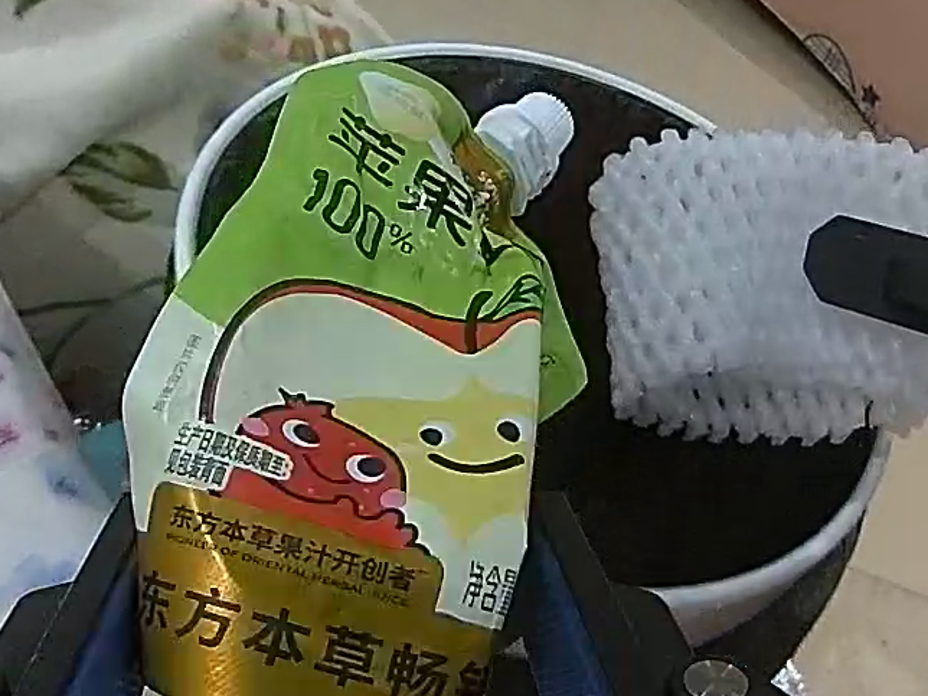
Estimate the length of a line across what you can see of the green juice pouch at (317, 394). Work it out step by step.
Physical span ≈ 5.1 cm
Edge pixels: (146, 339), (534, 464)
Span in the image = √((534 − 146)² + (464 − 339)²) = 408 px
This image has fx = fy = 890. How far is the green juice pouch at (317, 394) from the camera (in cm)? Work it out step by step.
Depth = focal length × physical span / span in the image = 890 × 5.1 / 408 = 11.1 cm
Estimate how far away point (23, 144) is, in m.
0.41
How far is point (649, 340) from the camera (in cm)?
17.8
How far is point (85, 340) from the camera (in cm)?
47.6
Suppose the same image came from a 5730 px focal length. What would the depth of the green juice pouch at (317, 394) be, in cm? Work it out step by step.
Depth = focal length × physical span / span in the image = 5730 × 5.1 / 408 = 71.6 cm
